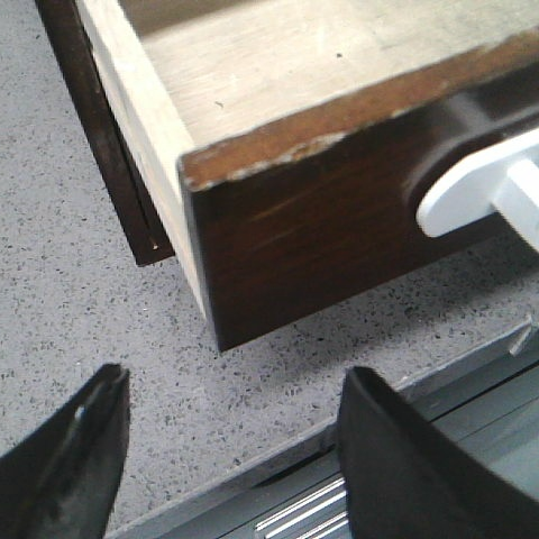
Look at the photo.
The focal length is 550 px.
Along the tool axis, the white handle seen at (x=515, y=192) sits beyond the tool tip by 3.2 cm.
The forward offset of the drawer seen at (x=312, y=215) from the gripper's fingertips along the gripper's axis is 1.6 cm.
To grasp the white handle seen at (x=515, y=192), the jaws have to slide right.
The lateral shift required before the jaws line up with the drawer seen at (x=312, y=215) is 1.8 cm to the right.
